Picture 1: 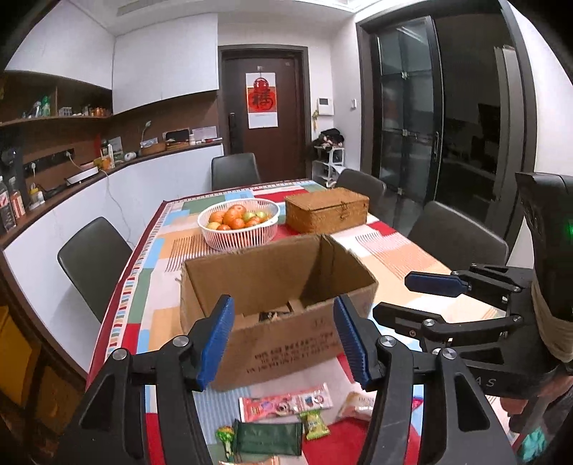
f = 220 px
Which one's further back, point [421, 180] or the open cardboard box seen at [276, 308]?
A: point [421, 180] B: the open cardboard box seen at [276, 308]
A
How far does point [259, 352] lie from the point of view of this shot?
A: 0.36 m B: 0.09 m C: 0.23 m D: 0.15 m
C
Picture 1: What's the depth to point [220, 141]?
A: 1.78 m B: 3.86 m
A
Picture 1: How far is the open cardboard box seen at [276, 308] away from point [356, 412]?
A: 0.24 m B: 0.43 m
A
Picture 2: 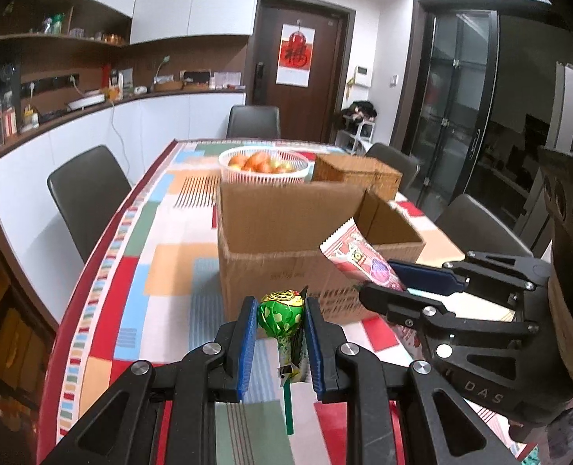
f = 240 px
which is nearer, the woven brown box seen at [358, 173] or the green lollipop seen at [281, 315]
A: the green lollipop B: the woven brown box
A
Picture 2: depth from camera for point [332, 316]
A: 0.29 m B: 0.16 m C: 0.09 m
A
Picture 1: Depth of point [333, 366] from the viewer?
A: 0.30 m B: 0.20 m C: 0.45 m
A
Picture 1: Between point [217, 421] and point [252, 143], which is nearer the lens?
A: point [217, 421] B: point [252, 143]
A
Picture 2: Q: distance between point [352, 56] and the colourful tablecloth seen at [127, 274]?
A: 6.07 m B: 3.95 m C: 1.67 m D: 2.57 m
D
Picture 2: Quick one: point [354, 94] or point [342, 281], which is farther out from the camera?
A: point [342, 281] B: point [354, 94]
B
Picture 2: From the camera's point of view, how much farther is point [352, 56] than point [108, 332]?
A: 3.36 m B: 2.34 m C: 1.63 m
C
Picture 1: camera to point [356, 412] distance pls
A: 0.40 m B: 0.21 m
B
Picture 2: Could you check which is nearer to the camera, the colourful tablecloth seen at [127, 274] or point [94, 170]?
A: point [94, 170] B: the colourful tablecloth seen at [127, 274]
B
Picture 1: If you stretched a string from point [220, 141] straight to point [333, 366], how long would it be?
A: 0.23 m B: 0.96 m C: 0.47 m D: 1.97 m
D
